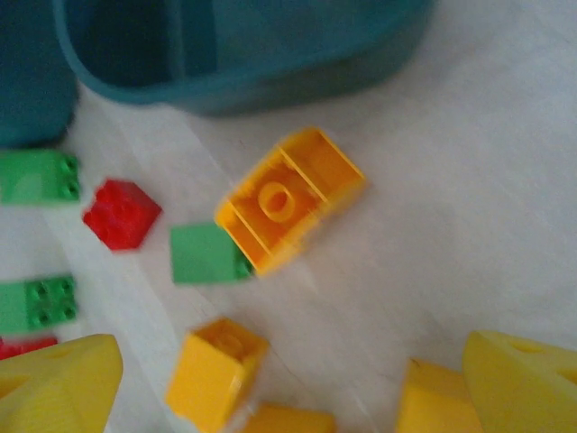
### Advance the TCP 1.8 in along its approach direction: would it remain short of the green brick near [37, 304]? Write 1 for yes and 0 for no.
1

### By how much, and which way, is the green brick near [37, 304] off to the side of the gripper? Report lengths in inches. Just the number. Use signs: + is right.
-5.8

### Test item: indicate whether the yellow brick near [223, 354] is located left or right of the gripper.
left

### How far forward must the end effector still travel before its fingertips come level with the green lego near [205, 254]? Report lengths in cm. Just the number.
8.6

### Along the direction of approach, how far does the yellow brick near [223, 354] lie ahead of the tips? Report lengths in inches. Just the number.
1.8

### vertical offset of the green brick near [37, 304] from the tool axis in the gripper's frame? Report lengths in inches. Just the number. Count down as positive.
2.6

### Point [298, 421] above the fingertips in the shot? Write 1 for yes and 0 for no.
0

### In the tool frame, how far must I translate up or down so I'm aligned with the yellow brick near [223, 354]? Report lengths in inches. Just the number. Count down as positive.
2.0

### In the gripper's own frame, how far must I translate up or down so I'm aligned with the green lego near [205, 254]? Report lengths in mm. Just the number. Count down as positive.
24

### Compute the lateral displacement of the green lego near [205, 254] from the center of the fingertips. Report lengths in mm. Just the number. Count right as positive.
-42

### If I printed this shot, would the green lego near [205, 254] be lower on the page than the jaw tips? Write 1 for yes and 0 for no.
0

